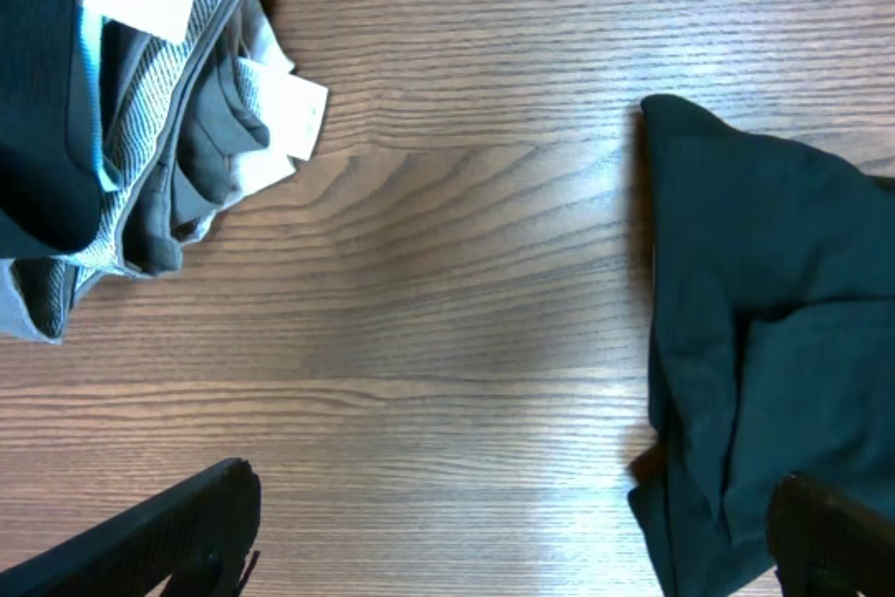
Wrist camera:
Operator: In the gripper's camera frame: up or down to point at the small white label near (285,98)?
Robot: up
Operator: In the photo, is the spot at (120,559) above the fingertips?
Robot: no
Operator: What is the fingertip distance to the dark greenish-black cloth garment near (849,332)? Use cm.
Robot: 24.0
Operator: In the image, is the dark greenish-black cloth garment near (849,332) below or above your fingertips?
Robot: above
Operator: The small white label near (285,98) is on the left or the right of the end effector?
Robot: left
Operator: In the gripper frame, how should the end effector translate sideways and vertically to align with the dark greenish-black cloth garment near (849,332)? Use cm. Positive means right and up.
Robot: (16.6, -6.0)
